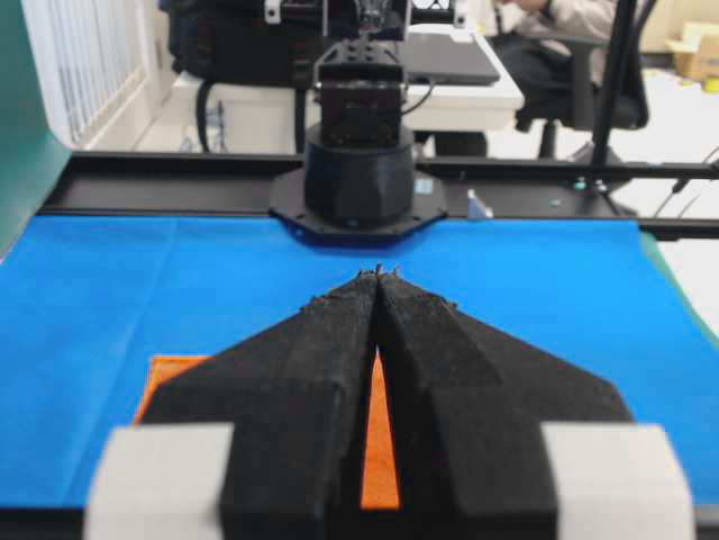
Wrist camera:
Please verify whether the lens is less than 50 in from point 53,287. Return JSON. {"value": true}
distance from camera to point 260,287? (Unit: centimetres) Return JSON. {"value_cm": 64.9}
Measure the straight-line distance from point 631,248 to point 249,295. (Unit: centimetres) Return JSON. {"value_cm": 38.8}
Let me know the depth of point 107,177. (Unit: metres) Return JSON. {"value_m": 0.851}
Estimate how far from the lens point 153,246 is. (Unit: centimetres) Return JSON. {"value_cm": 71.2}
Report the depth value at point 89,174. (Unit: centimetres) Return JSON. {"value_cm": 85.4}
